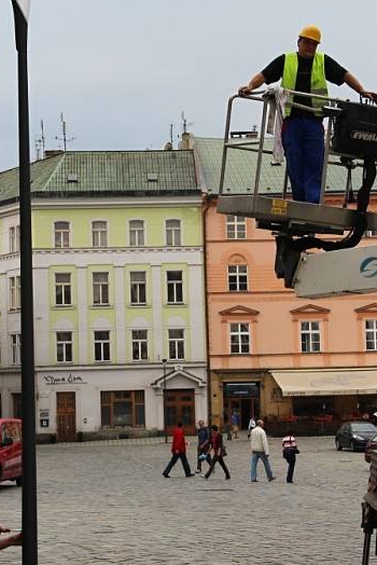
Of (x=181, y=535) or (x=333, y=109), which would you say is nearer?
(x=333, y=109)

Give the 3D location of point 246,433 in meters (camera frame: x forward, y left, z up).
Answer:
(67.18, -2.96, -7.77)

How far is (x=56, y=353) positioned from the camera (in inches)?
2796

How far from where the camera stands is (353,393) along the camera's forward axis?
6767 centimetres

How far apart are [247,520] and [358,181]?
11.9 meters

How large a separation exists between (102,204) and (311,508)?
49.4 m

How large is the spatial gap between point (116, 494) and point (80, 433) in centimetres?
4085

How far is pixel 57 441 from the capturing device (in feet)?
228

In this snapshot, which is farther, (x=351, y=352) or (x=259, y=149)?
(x=351, y=352)

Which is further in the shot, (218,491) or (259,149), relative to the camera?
(218,491)

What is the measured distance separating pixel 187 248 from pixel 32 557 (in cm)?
6139

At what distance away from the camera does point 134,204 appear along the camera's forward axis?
72.6 metres

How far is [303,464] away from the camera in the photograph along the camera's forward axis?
42171 millimetres

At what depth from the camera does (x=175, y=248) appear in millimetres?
71981

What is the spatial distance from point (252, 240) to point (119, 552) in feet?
179

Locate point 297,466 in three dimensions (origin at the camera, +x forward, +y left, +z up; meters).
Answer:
(40.92, -3.41, -5.74)

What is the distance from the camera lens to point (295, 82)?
9832mm

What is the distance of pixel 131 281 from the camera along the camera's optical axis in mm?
72095

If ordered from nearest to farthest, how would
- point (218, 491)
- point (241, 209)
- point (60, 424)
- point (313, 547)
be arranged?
1. point (241, 209)
2. point (313, 547)
3. point (218, 491)
4. point (60, 424)

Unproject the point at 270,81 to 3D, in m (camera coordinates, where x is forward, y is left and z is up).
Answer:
(9.86, -0.62, 1.52)

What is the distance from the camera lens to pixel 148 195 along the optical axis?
7243 centimetres

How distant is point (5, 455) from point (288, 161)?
952 inches

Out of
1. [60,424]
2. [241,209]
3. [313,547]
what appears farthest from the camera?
[60,424]
